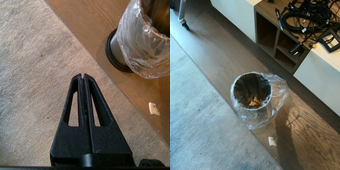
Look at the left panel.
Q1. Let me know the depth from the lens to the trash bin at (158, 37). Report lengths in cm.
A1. 44.0 centimetres

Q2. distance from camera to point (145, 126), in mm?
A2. 711 millimetres

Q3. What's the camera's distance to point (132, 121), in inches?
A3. 27.8 inches

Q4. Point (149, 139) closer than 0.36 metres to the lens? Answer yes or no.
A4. no

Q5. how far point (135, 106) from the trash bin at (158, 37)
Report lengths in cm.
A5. 36.6 centimetres

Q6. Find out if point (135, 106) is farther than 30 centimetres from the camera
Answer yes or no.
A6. yes

